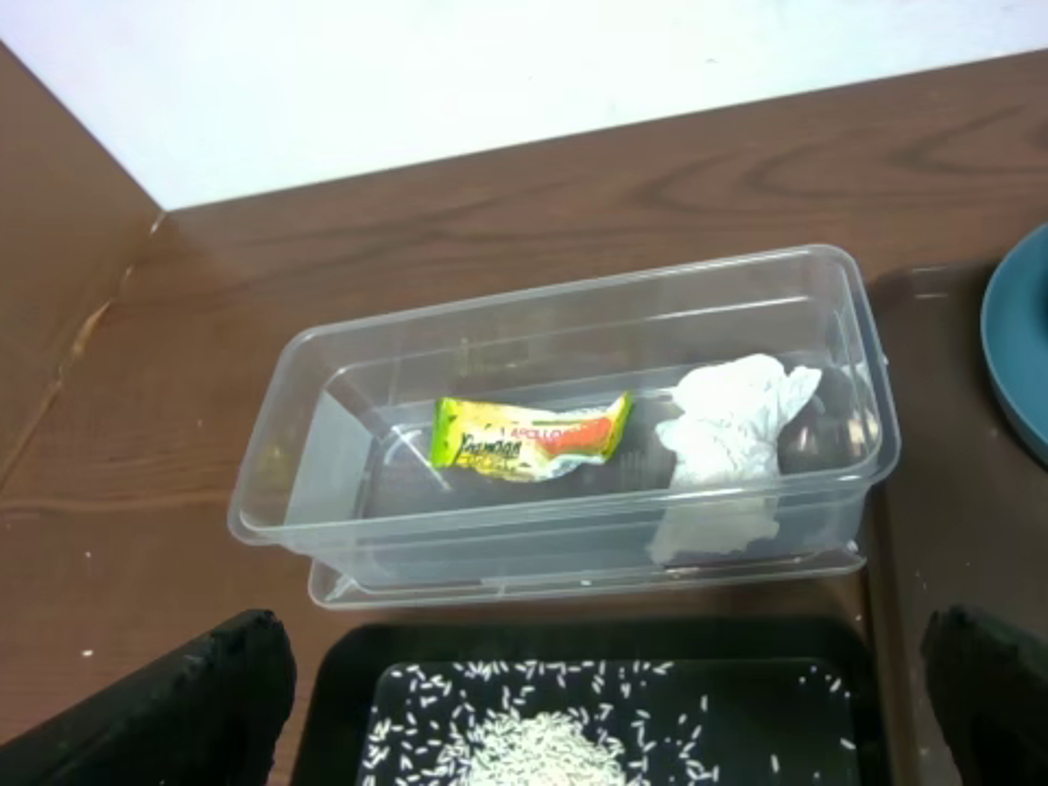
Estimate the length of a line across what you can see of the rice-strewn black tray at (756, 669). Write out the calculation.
Actual span ≈ 27.9 cm
Edges: (312, 703), (876, 700)
Span in the image = √((876 − 312)² + (703 − 700)²) = 564 px
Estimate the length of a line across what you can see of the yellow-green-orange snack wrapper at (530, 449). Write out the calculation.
Actual span ≈ 4.5 cm
Edges: (530, 409), (531, 481)
Span in the image = √((531 − 530)² + (481 − 409)²) = 72 px
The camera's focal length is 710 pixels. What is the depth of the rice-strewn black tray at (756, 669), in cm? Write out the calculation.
Depth = focal length × actual span / span in the image = 710 × 27.9 / 564 = 35.1 cm
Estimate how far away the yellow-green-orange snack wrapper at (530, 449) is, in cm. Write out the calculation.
Depth = focal length × actual span / span in the image = 710 × 4.5 / 72 = 44.4 cm
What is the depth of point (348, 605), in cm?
41.8
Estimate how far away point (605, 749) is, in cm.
34.0
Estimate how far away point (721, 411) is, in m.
0.394
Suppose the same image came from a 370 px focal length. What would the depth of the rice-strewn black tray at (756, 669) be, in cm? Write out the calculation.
Depth = focal length × actual span / span in the image = 370 × 27.9 / 564 = 18.3 cm
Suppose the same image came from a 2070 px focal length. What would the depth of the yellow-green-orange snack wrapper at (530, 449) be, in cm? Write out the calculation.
Depth = focal length × actual span / span in the image = 2070 × 4.5 / 72 = 129.4 cm
